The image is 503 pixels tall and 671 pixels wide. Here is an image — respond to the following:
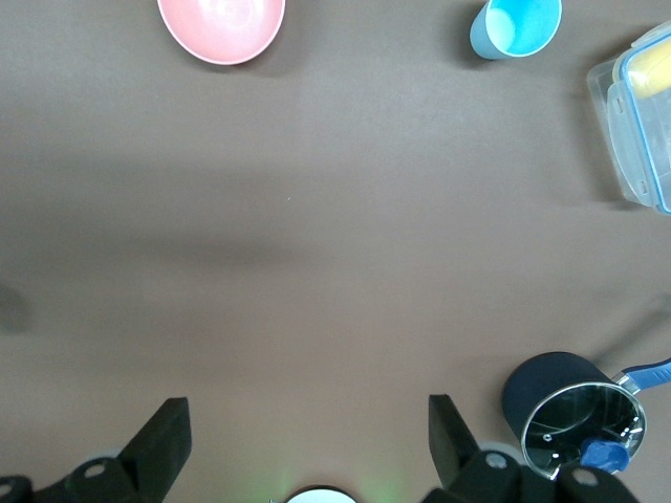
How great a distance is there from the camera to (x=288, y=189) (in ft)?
1.757

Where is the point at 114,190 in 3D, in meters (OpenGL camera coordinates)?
(-0.295, 0.083, -0.532)

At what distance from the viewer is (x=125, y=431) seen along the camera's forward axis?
648 mm

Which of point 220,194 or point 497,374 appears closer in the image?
point 220,194

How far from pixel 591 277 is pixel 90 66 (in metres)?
0.722

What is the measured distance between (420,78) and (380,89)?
52 millimetres

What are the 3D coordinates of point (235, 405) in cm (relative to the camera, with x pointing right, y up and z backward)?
(-16.1, -23.9, -63.6)

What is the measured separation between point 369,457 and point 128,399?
1.308ft

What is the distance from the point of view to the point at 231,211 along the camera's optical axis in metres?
0.543

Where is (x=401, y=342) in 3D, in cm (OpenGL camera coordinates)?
(9.4, -13.3, -60.8)

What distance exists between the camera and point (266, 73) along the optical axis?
1.620ft

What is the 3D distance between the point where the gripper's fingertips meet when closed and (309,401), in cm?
50.5

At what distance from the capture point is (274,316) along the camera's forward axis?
0.591 meters

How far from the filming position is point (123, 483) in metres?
0.097

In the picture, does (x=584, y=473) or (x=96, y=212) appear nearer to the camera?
(x=584, y=473)

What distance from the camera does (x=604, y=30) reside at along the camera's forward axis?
19.12 inches

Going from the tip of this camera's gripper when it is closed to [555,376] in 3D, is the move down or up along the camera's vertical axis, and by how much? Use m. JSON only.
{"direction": "down", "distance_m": 0.114}

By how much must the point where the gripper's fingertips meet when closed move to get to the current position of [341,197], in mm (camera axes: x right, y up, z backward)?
(15, 134, -376)

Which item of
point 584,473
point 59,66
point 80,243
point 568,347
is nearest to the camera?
point 584,473

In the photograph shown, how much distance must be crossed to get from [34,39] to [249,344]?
0.468 m

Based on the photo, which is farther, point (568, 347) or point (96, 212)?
point (568, 347)

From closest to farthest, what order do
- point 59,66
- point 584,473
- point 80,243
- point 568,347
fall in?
1. point 584,473
2. point 59,66
3. point 80,243
4. point 568,347

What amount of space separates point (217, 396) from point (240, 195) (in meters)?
0.320

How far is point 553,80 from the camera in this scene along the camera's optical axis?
19.74 inches

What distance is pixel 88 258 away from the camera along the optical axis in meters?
0.560

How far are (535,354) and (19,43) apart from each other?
80.5 centimetres

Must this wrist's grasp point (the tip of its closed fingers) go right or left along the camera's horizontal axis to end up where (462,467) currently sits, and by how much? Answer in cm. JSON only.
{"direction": "right", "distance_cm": 4.5}
